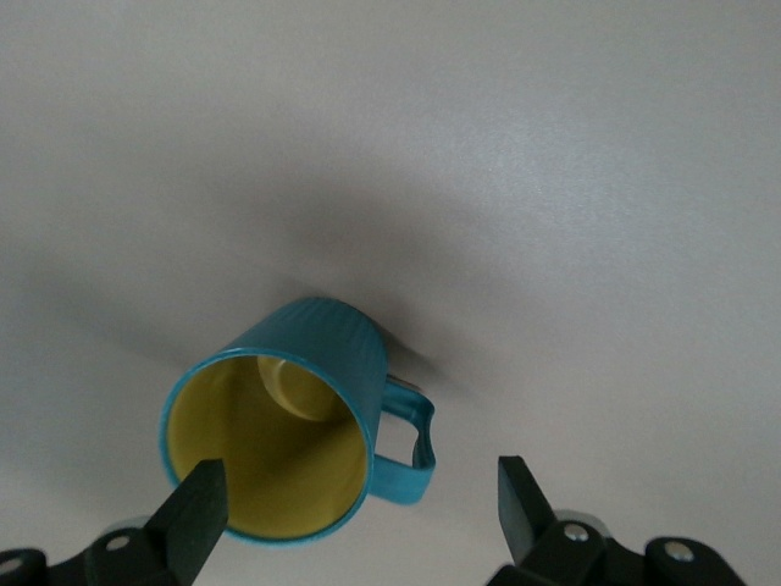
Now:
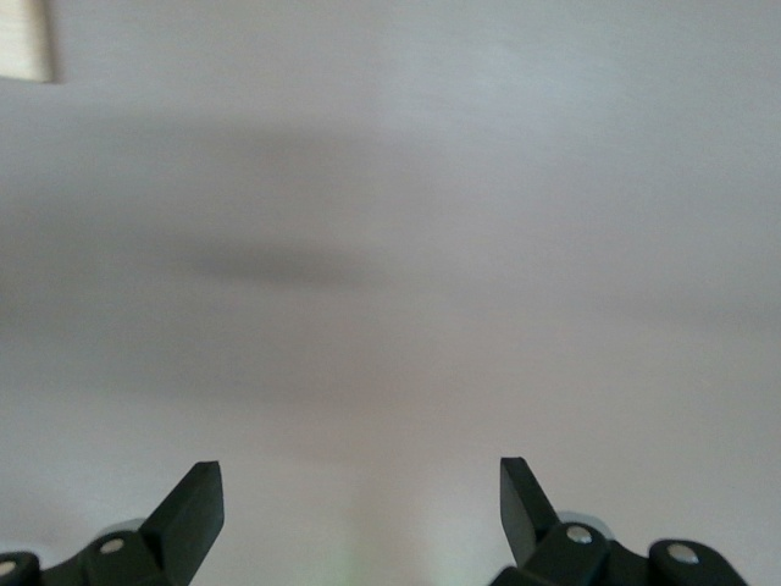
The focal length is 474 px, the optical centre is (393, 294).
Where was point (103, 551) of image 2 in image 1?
on the gripper
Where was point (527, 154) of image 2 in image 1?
[380, 34]
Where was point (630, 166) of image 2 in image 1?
[547, 132]
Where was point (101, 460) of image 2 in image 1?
out of view
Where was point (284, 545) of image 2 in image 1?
out of view
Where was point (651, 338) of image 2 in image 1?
[490, 460]
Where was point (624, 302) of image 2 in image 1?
[465, 376]
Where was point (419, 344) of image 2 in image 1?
[106, 302]
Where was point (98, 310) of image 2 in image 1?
out of view
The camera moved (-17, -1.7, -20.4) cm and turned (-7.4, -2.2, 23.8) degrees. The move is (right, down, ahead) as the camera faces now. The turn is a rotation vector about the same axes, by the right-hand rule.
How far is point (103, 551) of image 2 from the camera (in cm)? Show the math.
Match in image 1: it moves with the camera, so can't triangulate
Depth ≈ 10.1 cm
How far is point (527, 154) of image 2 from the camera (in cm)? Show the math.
Match in image 1: (380, 34)
Lens distortion: small
Without the rotation = (380, 34) rotated by (7.4, 2.2, -23.8) degrees = (272, -22)
Disparity in x = 272 - 527 = -255 px
Pixels from centre = 272 - 393 = -121 px
Depth = (focal length * move right - pixels from centre * move ahead) / disparity = (474 * (-17) - (-121) * (-20.4)) / (-255) = (-8058 - 2468.4) / (-255) = -10526.4 / (-255) = 41.3 cm
